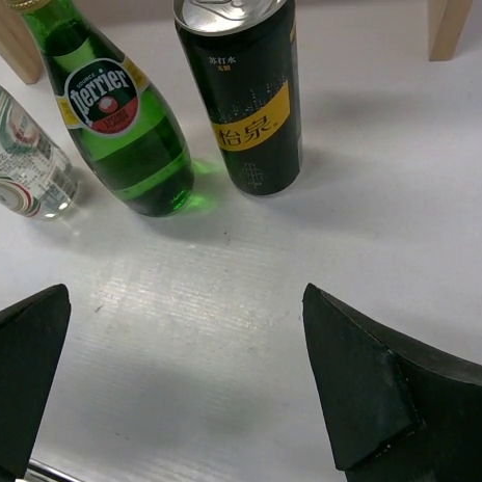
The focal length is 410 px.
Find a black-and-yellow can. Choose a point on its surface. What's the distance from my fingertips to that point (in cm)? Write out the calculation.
Where the fingertips would meet: at (183, 298), depth ≈ 14.9 cm
Black-and-yellow can: at (239, 42), depth ≈ 18.4 cm
Ahead = object depth - fingertip depth = 18.4 - 14.9 = 3.5 cm
Right of the fingertips ≈ 2.4 cm
Down from the fingertips ≈ -11.1 cm
Straight-line distance = √(ahead² + right² + down²) = √(3.5² + 2.4² + (-11.1)²) = 11.9 cm
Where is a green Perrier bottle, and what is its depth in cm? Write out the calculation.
Location: (122, 125)
Edges: (63, 118), (146, 77)
Apparent span = √((146 - 63)² + (118 - 77)²) = 93 px
True span ≈ 5.3 cm
Depth = focal length · true span / apparent span = 410 · 5.3 / 93 = 23.4 cm
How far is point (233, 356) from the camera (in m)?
0.27
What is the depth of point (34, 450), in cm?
27.7
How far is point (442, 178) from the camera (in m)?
0.28
